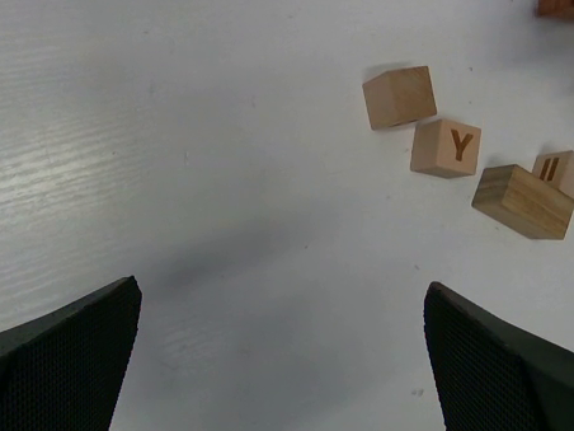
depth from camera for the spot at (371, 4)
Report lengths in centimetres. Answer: 31.7 centimetres
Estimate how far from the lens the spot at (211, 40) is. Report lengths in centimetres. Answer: 28.3 centimetres
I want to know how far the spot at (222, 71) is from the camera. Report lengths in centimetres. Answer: 28.5 centimetres
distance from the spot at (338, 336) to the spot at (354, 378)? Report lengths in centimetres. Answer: 3.0 centimetres
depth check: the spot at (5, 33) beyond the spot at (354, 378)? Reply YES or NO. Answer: NO
